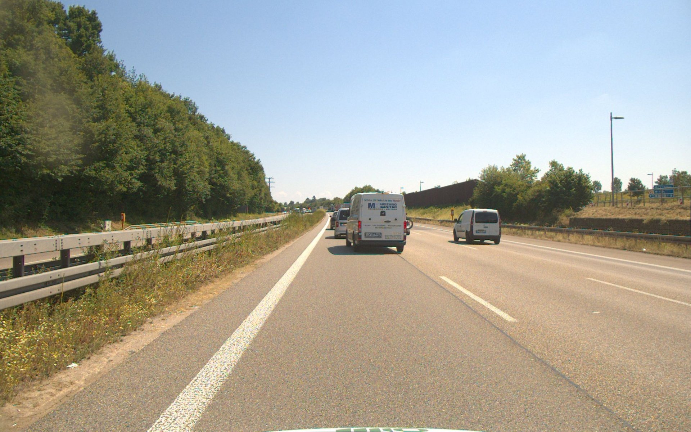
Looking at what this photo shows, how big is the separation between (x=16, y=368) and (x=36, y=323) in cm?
167

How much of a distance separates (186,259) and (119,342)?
225 inches

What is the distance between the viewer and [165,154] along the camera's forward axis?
7616 cm

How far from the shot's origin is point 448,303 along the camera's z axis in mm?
10186

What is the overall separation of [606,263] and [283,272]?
1063 cm

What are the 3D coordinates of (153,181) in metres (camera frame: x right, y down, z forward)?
(-25.45, -3.84, 74.71)

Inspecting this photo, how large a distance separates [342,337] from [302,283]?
5.62m

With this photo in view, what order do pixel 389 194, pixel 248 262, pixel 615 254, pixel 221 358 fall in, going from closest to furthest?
1. pixel 221 358
2. pixel 248 262
3. pixel 389 194
4. pixel 615 254

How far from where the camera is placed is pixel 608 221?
119 feet

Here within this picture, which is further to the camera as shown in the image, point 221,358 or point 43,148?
point 43,148

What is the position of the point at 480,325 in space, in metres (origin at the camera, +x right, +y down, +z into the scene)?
(1.85, 1.54, 8.28)

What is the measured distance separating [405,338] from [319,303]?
119 inches

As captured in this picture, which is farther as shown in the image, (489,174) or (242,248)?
(489,174)

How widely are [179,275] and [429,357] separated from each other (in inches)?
255

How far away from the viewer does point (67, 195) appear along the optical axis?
5640 cm

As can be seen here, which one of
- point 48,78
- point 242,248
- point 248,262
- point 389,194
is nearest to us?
point 248,262

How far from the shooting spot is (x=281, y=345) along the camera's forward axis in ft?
22.6

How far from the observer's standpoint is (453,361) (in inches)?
240

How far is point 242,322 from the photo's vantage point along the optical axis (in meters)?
8.38

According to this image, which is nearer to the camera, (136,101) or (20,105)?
(20,105)

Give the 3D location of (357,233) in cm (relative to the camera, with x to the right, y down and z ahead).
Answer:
(26, 76, 2235)

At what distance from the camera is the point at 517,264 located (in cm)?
1839

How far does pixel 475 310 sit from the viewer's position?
9406 mm
